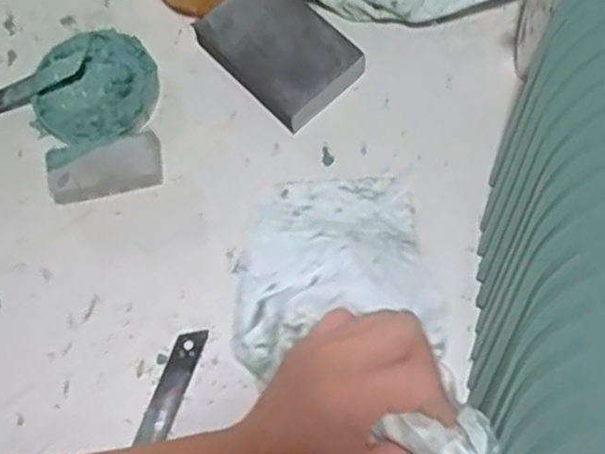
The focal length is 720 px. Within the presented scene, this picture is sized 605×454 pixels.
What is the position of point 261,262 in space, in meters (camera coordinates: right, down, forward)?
(-0.024, 0.021, 0.434)

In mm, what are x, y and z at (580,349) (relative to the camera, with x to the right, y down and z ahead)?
(122, 54, 317)

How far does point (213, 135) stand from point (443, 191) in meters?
0.16

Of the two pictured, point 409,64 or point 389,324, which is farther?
point 409,64

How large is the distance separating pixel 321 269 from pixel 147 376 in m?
0.12

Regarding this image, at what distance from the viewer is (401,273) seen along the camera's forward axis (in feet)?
1.39

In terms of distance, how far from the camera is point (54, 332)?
45.1cm

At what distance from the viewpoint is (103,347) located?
0.45 meters

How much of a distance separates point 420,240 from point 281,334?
111 millimetres

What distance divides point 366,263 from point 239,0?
0.680 ft

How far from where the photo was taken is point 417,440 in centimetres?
33.4

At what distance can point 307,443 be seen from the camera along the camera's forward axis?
1.089ft

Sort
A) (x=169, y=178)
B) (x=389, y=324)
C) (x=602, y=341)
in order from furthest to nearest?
1. (x=169, y=178)
2. (x=389, y=324)
3. (x=602, y=341)

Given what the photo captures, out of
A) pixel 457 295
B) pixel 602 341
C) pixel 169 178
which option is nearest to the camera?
pixel 602 341

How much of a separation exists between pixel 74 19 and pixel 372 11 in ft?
0.70

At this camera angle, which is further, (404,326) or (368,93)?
(368,93)

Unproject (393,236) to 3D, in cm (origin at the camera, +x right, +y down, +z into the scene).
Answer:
(5.7, 0.6, 45.3)

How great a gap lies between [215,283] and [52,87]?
17.6 cm

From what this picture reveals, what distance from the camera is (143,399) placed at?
434 mm

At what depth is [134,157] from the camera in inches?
17.99

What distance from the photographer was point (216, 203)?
471 millimetres

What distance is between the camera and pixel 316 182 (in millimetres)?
468

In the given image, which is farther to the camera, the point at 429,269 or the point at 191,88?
the point at 191,88
